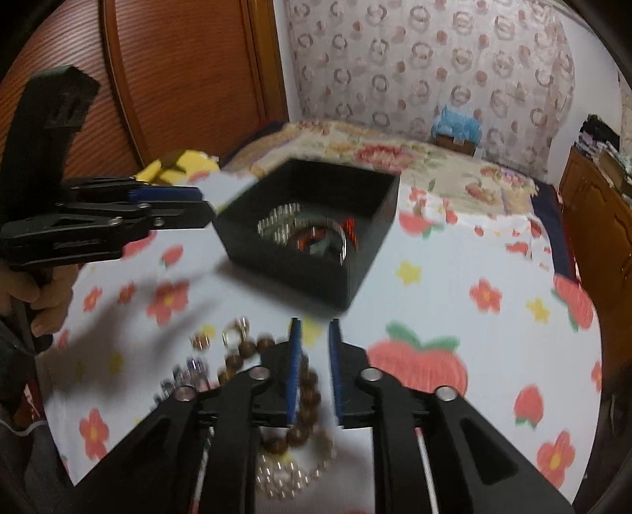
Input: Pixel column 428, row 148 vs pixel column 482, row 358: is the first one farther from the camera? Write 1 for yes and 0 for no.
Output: 1
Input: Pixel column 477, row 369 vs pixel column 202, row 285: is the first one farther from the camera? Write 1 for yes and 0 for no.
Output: 0
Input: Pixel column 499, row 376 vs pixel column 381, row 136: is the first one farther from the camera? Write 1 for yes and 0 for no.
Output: 0
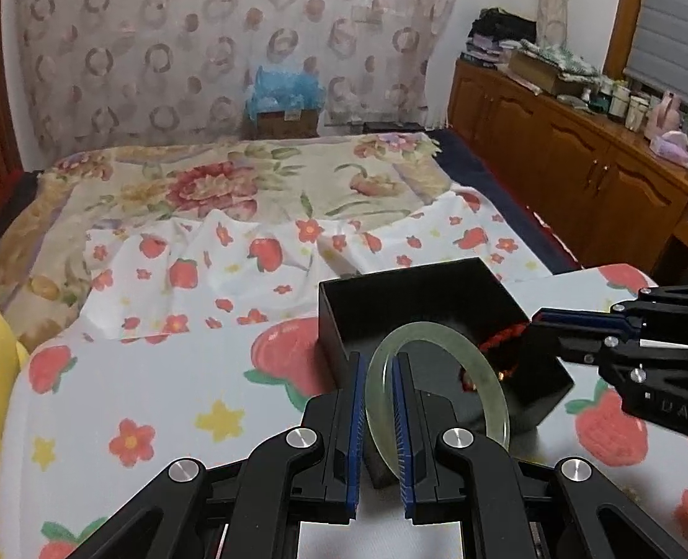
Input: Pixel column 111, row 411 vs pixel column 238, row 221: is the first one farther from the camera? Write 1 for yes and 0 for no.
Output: 0
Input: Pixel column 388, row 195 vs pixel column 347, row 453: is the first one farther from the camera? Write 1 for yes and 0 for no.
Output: 1
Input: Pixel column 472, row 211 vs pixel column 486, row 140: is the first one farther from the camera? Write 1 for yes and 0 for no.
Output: 0
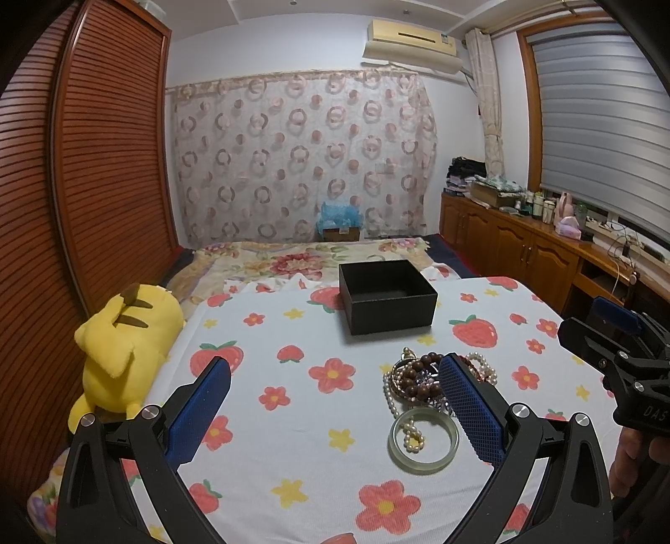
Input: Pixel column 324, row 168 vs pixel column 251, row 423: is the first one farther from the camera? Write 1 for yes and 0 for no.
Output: 1
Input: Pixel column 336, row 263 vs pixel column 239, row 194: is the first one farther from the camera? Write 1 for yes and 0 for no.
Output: 0
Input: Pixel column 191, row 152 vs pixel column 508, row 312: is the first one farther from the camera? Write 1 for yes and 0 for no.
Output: 1
